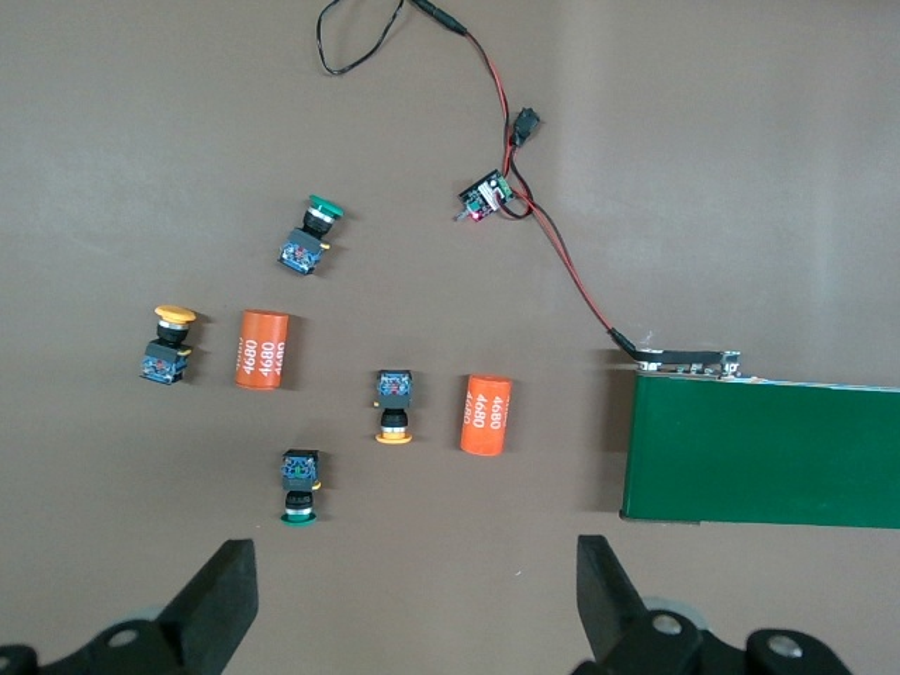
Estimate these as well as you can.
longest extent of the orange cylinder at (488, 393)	8.6 cm.
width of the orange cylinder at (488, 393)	4.3 cm.
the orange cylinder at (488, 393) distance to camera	56.8 cm.
